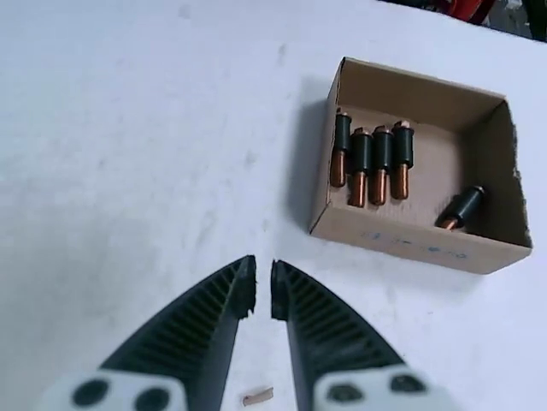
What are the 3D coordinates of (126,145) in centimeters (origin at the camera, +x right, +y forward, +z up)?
(-11.9, 32.1, 4.5)

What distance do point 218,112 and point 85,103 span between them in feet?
0.375

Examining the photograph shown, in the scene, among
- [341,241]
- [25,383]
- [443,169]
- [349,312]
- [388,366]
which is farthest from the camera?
[443,169]

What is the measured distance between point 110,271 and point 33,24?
268 mm

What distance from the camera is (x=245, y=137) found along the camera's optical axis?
338 mm

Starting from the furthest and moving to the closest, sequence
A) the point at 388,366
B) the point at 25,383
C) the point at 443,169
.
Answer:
the point at 443,169, the point at 25,383, the point at 388,366

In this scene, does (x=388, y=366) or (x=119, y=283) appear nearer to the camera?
(x=388, y=366)

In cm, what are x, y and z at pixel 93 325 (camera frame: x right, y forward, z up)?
(-11.5, 25.4, -8.2)

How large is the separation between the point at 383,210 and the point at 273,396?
0.546ft

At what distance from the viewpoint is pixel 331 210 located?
268 mm

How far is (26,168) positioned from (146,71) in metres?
0.134

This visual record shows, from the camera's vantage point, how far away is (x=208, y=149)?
0.328 m

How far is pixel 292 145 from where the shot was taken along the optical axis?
0.340 m

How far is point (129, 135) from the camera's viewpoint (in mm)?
326

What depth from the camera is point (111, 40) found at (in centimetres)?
37.4

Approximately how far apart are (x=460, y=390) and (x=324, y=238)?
13.6 cm

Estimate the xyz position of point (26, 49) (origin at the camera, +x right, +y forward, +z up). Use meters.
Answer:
(-0.224, 0.358, 0.138)

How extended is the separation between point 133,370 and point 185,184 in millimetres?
238

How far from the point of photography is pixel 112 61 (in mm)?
363

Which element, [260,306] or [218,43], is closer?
[260,306]

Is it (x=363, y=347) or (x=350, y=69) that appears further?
(x=350, y=69)

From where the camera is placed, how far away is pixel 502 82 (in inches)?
16.27

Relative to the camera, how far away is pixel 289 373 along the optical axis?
0.830 feet
